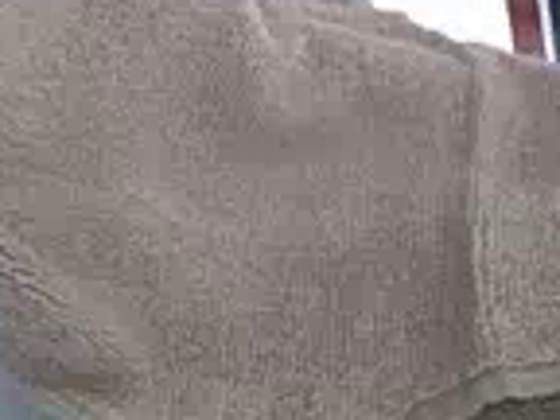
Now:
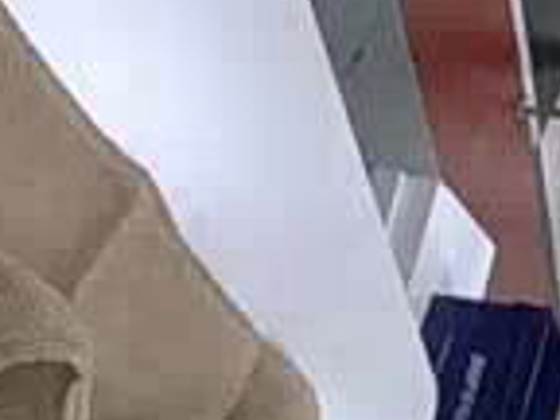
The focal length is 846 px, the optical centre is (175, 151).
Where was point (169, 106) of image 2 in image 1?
out of view
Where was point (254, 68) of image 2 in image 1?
out of view
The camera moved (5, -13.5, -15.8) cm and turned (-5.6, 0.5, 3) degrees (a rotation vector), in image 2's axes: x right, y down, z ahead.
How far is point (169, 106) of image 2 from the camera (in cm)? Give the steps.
Same point in image 1: out of view, so can't triangulate
Depth ≈ 46.3 cm
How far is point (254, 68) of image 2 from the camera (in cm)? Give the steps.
Same point in image 1: out of view, so can't triangulate
Depth ≈ 52.3 cm
